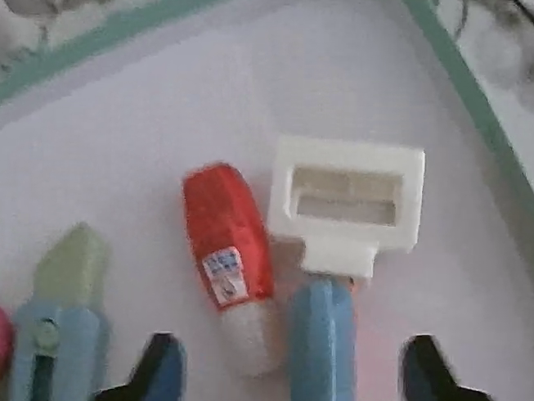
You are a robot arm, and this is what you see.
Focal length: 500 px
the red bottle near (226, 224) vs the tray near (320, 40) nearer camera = The red bottle
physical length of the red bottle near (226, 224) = 76 mm
